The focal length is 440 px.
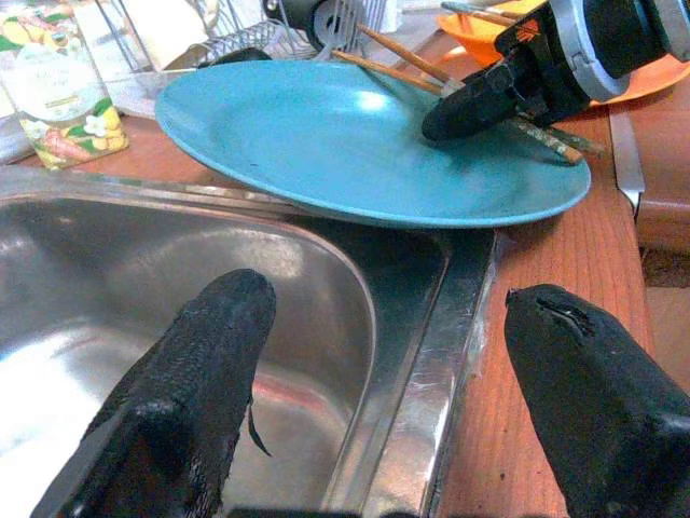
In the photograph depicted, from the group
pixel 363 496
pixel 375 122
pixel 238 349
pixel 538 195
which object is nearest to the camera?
pixel 238 349

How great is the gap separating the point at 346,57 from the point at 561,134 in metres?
0.17

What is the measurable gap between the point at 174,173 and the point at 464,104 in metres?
0.23

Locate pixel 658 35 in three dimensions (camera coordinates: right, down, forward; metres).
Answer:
(0.142, -0.105, 0.196)

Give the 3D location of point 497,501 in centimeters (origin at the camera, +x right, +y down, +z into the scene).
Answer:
(4.2, 6.7, 12.3)

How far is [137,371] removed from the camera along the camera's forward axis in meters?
0.07

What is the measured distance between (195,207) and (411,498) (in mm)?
226

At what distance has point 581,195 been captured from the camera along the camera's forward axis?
18.6 centimetres

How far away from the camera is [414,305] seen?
185mm

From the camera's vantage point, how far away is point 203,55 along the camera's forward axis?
0.49 m

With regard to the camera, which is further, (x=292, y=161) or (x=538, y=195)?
(x=292, y=161)

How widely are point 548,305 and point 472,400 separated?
7.5 cm

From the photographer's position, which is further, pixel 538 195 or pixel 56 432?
pixel 56 432

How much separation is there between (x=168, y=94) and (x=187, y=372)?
0.20 metres

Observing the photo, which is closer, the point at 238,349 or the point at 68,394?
the point at 238,349

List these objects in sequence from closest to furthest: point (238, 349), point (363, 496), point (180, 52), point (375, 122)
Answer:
point (238, 349), point (363, 496), point (375, 122), point (180, 52)

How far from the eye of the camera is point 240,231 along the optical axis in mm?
272

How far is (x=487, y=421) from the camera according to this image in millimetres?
142

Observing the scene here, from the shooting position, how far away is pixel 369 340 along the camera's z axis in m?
0.18

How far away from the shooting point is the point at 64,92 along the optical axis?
356 millimetres

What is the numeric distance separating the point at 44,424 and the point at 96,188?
19.1 cm

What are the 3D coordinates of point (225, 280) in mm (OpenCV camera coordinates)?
(-25, 3, 90)

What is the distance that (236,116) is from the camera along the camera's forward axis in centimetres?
26.5
